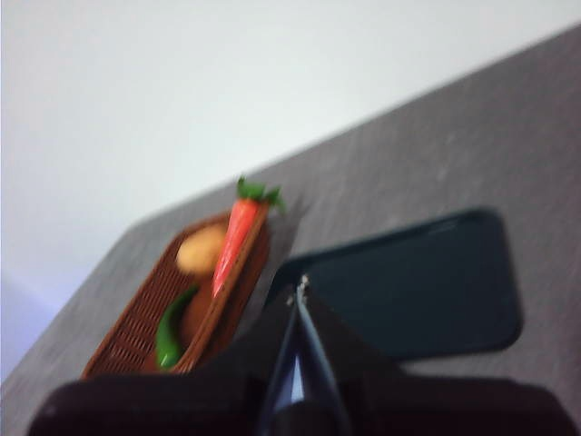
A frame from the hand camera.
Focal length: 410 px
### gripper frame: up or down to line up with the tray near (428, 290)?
In the gripper's frame, the vertical direction toward the tray near (428, 290) is down.

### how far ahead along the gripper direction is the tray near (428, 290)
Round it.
For the fingertips to be even with the tray near (428, 290), the arm must advance 21cm.

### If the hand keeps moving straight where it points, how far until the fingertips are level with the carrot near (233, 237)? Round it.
The forward offset of the carrot near (233, 237) from the gripper's fingertips along the gripper's axis is 37cm.

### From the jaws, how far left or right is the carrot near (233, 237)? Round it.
To line the gripper up with the carrot near (233, 237), it needs to move 8cm left.

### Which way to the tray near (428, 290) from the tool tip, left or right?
To grasp the tray near (428, 290), the jaws have to slide right.

